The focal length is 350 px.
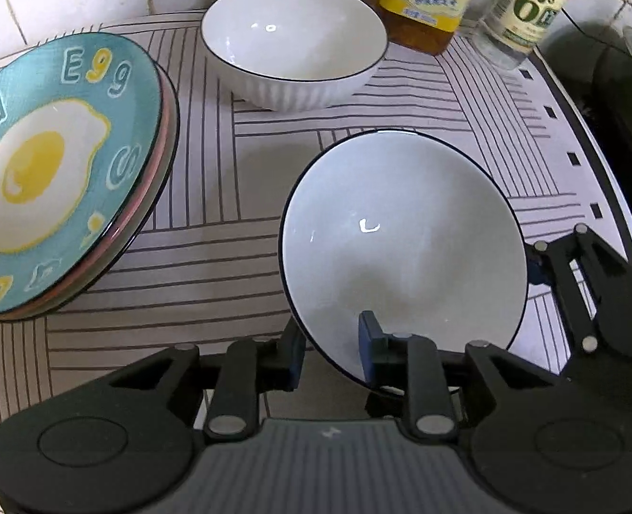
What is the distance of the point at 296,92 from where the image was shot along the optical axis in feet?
0.595

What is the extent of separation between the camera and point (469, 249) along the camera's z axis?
170 mm

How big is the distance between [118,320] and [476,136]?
0.939ft

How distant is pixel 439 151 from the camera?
0.513 feet

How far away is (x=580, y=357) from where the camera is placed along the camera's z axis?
0.115 m

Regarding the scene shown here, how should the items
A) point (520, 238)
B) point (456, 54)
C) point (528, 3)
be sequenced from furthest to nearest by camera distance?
point (456, 54) > point (528, 3) > point (520, 238)

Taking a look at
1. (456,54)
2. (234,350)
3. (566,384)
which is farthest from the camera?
(456,54)

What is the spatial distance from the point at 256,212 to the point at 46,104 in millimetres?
183

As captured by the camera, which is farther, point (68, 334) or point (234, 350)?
point (68, 334)

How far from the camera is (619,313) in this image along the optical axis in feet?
0.379

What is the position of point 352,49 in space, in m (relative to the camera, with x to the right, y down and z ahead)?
(0.025, -0.146, 0.220)

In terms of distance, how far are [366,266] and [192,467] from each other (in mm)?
134

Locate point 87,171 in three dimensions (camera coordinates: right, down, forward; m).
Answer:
(-0.136, -0.049, 0.174)

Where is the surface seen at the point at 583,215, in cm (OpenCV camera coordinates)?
(23.9, -3.5, 25.0)

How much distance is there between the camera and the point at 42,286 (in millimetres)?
132

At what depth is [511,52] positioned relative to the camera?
277 mm

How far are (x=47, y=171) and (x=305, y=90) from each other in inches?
6.61

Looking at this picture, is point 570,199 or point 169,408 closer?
point 169,408

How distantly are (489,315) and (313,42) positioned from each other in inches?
8.79

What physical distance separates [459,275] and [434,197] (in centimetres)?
4.3

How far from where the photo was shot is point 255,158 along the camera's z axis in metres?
0.219

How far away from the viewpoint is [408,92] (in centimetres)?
25.7
